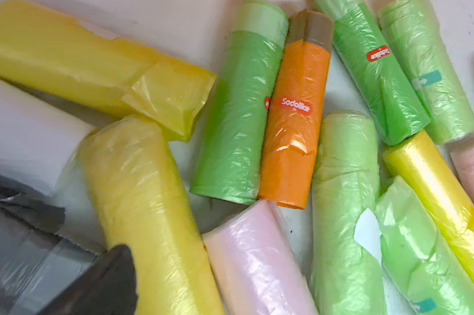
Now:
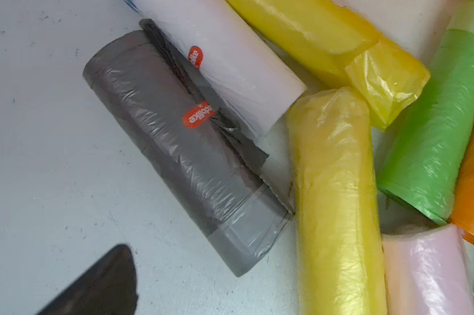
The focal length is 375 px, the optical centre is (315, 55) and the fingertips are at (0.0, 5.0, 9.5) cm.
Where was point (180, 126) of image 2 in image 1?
out of view
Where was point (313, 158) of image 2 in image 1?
[109, 194]
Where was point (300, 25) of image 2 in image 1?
[69, 68]
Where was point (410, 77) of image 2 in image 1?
[194, 87]
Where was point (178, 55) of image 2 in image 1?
out of view
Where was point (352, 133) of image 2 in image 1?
[146, 156]
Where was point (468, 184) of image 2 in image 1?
[269, 161]
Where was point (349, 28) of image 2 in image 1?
[123, 57]
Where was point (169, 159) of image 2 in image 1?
out of view
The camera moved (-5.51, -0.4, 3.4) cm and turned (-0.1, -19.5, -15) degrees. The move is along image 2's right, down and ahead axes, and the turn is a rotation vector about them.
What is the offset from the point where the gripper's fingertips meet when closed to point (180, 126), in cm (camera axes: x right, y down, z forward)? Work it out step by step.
Match in image 1: out of view, so can't triangulate
Depth by eye ~ 21.5 cm
Right of the camera ~ -7.8 cm
Down from the camera ~ 3.9 cm
Offset = (right, down, depth) - fingertips = (-7.8, 3.9, 21.5) - (0.0, 5.0, 9.5) = (-7.8, -1.1, 12.0) cm
If I closed now, would that point be between the fingertips? no
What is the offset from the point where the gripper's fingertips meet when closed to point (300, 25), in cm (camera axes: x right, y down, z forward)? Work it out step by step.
Match in image 1: (69, 68)
Lens distortion: small
Without the rotation = (69, 68) rotated by (0.1, 19.5, 15) degrees = (226, 26)
Disparity in x = 226 - 300 = -74 px
Pixels from centre = 226 - 315 = -89 px
Depth = (focal length * move right - pixels from centre * move ahead) / disparity = (375 * (-5.51) - (-89) * 3.4) / (-74) = (-2066.25 - (-302.6)) / (-74) = -1763.65 / (-74) = 23.8 cm
Right of the camera = (x - centre x) * depth / focal length = (300 - 315) * 23.8 / 375 = -1.0 cm
Down from the camera = (y - centre y) * depth / focal length = (25 - 55) * 23.8 / 375 = -1.9 cm
Offset = (right, down, depth) - fingertips = (-1.0, -1.9, 23.8) - (0.0, 5.0, 9.5) = (-1.0, -6.9, 14.3) cm
If I closed now, would that point be between the fingertips? no
